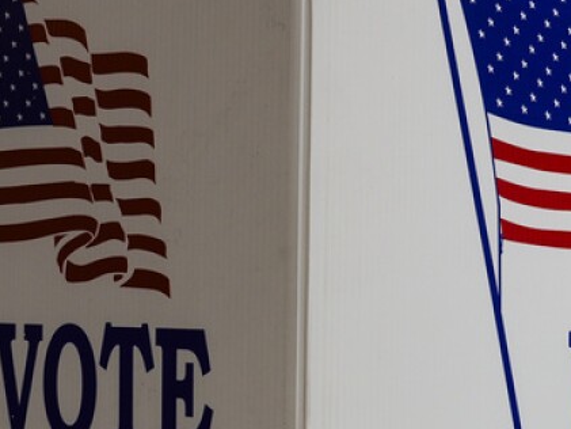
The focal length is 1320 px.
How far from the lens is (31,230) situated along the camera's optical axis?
27.3 inches

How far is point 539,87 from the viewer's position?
68 centimetres

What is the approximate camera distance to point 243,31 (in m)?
0.59

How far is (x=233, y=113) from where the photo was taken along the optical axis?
60 cm

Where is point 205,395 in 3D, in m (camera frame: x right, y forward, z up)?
(-0.04, 0.61, -0.08)

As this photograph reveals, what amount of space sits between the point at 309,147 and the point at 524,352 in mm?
183

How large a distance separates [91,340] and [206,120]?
13 cm

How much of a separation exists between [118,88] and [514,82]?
0.20 m

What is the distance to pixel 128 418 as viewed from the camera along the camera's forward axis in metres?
0.64

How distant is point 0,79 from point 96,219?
0.11 meters

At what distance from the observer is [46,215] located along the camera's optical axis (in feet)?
2.25

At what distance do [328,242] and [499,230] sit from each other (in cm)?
12

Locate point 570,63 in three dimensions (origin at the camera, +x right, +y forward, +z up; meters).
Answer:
(0.15, 0.70, 0.08)

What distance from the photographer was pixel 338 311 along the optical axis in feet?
1.90

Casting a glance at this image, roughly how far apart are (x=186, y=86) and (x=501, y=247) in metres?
0.18

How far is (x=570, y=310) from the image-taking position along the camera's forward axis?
70 cm

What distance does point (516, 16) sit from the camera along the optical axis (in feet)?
2.22

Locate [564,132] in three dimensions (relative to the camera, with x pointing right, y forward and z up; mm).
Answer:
(149, 700, 44)
